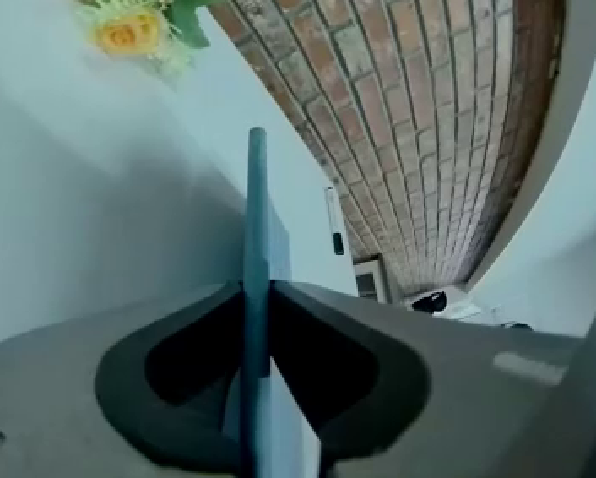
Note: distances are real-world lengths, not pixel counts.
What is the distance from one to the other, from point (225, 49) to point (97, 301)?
11.85 inches

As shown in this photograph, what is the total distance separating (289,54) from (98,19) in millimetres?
409

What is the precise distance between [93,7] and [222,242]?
0.558 ft

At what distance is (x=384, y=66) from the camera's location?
43.9 cm

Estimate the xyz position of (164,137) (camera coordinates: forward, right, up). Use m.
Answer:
(0.138, -0.085, 0.061)

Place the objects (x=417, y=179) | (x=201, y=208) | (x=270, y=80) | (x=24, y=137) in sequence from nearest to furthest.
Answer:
(x=24, y=137) → (x=201, y=208) → (x=270, y=80) → (x=417, y=179)

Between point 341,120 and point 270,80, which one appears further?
point 341,120

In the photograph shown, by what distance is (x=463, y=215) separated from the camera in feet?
3.843

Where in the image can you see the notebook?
(257, 211)

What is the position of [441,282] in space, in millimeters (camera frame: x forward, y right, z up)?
(2593, 1455, -503)

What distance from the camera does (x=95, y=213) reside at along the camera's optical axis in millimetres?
92

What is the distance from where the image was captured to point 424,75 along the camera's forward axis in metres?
0.466

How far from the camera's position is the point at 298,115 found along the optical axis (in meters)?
0.536

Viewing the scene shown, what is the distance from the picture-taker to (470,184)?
925mm

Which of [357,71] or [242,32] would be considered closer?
[242,32]

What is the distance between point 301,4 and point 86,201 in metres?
0.445

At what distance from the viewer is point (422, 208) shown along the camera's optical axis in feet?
3.398

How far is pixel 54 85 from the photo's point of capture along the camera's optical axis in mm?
69
